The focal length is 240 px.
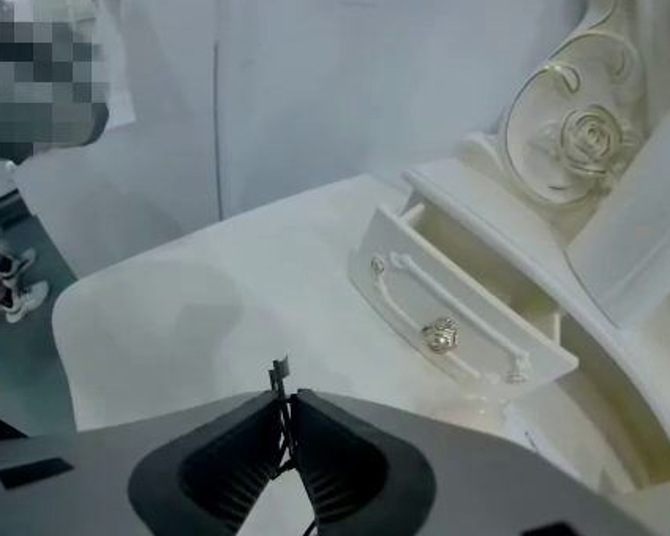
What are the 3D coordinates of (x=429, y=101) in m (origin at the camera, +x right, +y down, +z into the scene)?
(0.135, -0.223, 0.290)

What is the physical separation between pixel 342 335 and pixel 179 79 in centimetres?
74.4

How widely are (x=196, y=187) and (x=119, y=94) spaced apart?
382mm

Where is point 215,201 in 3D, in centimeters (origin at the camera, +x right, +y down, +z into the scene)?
(-43.6, -25.3, 80.2)

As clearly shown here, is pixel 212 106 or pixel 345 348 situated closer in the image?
pixel 345 348

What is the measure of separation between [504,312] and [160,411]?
0.213 metres

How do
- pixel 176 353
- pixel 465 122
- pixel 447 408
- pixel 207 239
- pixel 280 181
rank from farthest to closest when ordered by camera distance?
1. pixel 280 181
2. pixel 465 122
3. pixel 207 239
4. pixel 447 408
5. pixel 176 353

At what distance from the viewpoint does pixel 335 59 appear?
33.2cm

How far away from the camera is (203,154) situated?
2.135 ft

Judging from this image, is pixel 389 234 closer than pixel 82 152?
Yes

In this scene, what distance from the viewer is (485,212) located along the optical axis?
18.3 centimetres

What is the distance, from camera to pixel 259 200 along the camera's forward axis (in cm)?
64.5

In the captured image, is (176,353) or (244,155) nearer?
(176,353)

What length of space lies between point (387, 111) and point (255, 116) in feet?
1.157

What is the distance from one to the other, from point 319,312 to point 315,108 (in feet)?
1.305

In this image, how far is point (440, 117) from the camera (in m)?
0.291

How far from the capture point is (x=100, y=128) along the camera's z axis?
0.073 m

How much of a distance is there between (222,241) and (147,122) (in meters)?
0.592

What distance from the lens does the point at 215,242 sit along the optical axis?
208 millimetres

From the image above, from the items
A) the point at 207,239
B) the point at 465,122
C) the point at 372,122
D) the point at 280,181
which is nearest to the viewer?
the point at 207,239

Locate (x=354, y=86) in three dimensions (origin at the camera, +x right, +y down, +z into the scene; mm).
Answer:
(42, -291, 339)

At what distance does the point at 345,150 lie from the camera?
0.407 m

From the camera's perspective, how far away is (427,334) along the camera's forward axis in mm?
151
